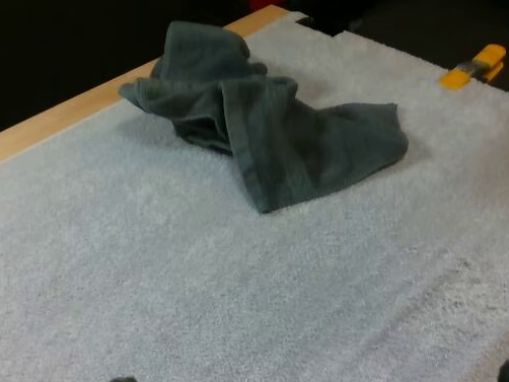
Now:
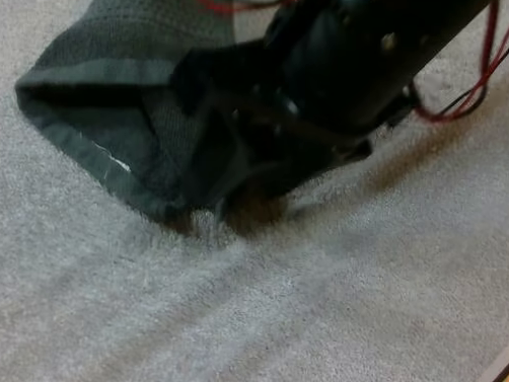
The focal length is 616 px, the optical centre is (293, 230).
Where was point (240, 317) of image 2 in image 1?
out of view
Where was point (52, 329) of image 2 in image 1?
out of view
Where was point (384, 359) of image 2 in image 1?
out of view
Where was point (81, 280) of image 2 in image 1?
out of view
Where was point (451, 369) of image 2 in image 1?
out of view
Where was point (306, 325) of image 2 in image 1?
out of view
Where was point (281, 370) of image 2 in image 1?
out of view
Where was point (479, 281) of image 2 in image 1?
out of view
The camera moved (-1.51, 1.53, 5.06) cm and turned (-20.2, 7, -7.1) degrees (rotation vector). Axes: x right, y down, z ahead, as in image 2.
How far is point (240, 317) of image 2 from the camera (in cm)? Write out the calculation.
In image 1: out of view, so can't triangulate
Estimated depth ≈ 36.8 cm
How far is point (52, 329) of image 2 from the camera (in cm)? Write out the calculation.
In image 1: out of view, so can't triangulate
Estimated depth ≈ 34.7 cm
